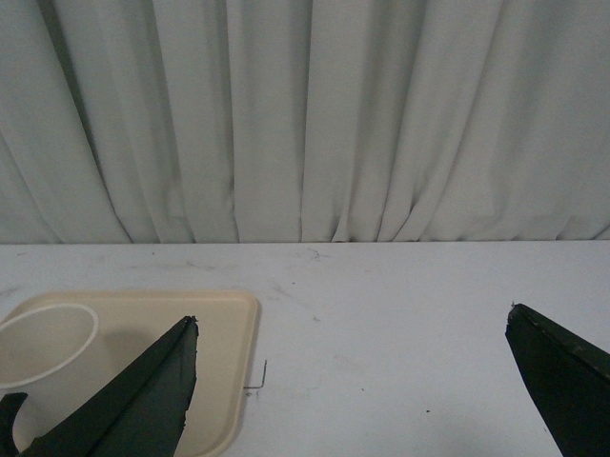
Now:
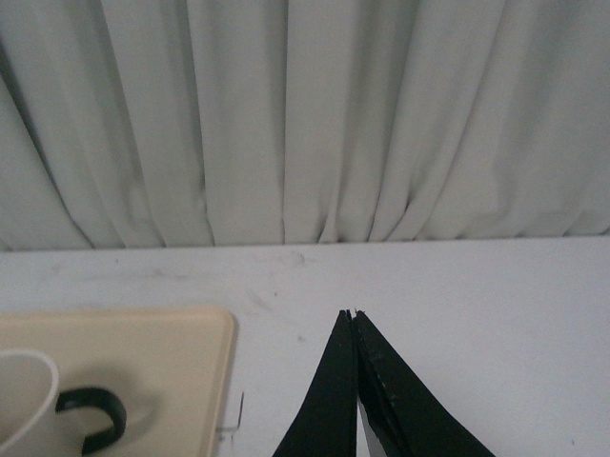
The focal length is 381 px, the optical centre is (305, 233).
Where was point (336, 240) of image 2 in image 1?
[348, 239]
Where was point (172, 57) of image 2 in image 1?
[212, 77]
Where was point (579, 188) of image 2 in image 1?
[567, 195]
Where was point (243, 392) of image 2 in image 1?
[266, 359]
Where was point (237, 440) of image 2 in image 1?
[262, 395]
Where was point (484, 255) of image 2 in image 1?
[482, 255]
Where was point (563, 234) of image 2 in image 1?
[555, 238]
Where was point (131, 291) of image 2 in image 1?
[166, 278]
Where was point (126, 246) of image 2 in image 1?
[161, 241]
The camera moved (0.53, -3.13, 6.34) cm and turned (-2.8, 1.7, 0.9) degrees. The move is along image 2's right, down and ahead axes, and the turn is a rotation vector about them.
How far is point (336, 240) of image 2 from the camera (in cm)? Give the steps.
In image 1: (348, 239)
Lens distortion: small
Corrected for the turn = (348, 239) rotated by (2.8, -1.7, -0.9) degrees = (337, 220)
Disparity in y = 220 − 240 = -20 px
Pixels from centre = 220 − 233 = -13 px
Depth = (focal length × move down − pixels from centre × move ahead) / disparity = (381 × (-3.13) − (-13) × 6.34) / (-20) = (-1192.53 − (-82.42)) / (-20) = -1110.11 / (-20) = 55.5 cm
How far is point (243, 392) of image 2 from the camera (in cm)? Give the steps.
In image 1: (266, 359)
Lens distortion: small
Corrected for the turn = (266, 359) rotated by (2.8, -1.7, -0.9) degrees = (257, 340)
Disparity in y = 340 − 392 = -52 px
Pixels from centre = 340 − 233 = 107 px
Depth = (focal length × move down − pixels from centre × move ahead) / disparity = (381 × (-3.13) − 107 × 6.34) / (-52) = (-1192.53 − 678.38) / (-52) = -1870.91 / (-52) = 36.0 cm
